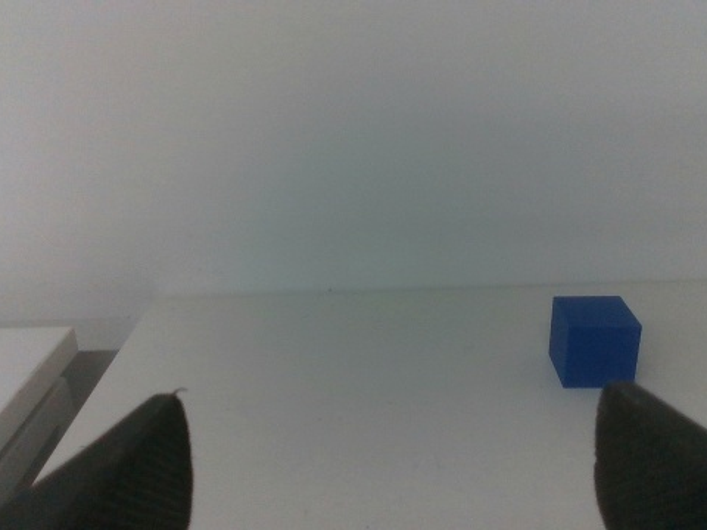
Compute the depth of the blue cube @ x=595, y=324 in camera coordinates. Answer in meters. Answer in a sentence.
From where the picture was taken, the blue cube @ x=595, y=324 is about 0.462 meters away.
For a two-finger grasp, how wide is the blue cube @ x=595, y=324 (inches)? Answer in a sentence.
The blue cube @ x=595, y=324 measures 2.4 inches across.
